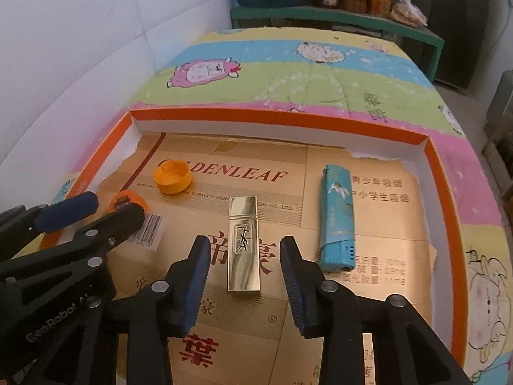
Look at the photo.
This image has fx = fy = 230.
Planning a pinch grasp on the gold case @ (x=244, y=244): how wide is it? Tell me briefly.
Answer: The gold case @ (x=244, y=244) is approximately 17 millimeters in width.
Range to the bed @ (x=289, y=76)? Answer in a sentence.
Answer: Seen from the camera, the bed @ (x=289, y=76) lies at a depth of 294 millimeters.
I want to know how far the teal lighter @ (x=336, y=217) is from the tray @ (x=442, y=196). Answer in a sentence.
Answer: The distance separating the teal lighter @ (x=336, y=217) and the tray @ (x=442, y=196) is roughly 92 millimeters.
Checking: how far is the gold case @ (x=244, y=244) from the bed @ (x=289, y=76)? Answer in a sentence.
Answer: In the real scene, the gold case @ (x=244, y=244) and the bed @ (x=289, y=76) are separated by 254 millimeters, point to point.
